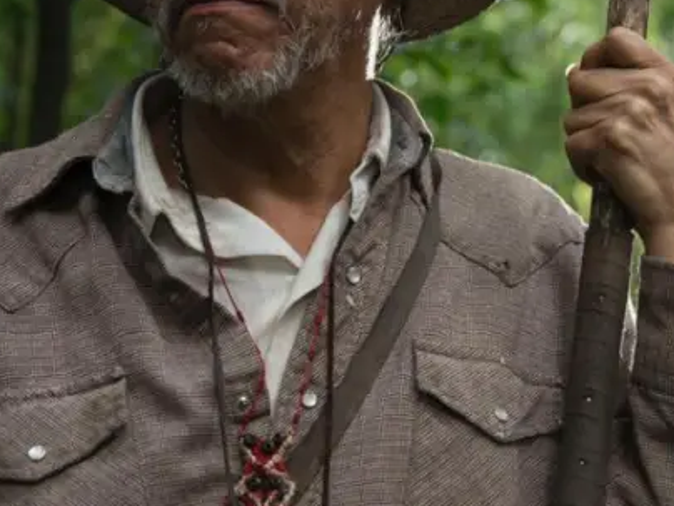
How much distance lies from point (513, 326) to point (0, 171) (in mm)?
878

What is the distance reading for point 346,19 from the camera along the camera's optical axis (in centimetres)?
264

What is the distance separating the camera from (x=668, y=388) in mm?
2376

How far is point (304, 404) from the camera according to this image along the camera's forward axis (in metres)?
2.39

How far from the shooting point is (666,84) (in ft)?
7.80

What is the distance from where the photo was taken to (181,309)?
245 centimetres

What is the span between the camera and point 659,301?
7.74ft

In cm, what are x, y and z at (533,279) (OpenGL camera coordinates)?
(33, -5, -264)

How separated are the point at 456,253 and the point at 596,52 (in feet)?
1.38

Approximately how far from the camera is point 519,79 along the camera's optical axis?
6058 mm

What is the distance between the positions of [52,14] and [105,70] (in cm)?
329

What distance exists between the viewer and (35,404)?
2326mm

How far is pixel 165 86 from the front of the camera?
9.07 feet

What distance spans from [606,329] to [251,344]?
1.79 feet

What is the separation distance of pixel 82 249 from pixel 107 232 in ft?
0.17

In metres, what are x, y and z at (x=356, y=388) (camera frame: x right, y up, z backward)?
(0.03, -0.21, -2.40)

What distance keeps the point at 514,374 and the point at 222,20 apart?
0.73 metres

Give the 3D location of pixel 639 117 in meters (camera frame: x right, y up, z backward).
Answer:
(0.46, 0.21, -2.37)
